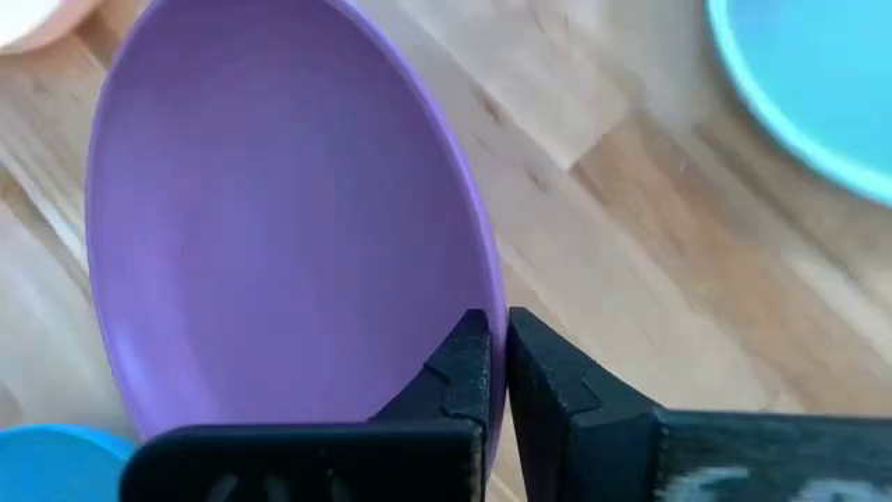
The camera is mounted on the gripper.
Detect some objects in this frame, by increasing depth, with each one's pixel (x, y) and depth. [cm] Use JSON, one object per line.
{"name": "blue bowl", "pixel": [816, 74], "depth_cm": 16.2}
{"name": "blue bowl", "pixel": [38, 463], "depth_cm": 24.5}

